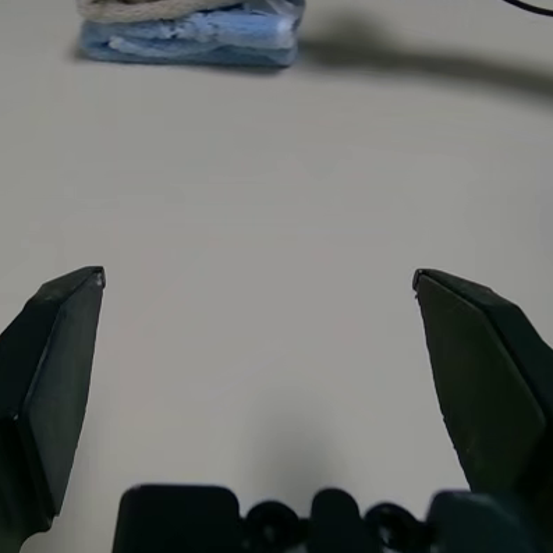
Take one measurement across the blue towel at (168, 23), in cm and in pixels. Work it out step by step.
Actual size ≈ 16.9 cm
Opposite edges: (85, 23), (298, 23)
Size in the image = 298 − 85 = 213 px
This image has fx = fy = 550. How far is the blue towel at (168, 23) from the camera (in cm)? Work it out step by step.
Depth = focal length × actual size ÷ size in the image = 550 × 16.9 ÷ 213 = 43.6 cm
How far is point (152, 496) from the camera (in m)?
0.063
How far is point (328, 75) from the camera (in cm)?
42.8
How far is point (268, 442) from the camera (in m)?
0.196
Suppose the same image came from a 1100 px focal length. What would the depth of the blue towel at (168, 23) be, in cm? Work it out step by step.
Depth = focal length × actual size ÷ size in the image = 1100 × 16.9 ÷ 213 = 87.3 cm
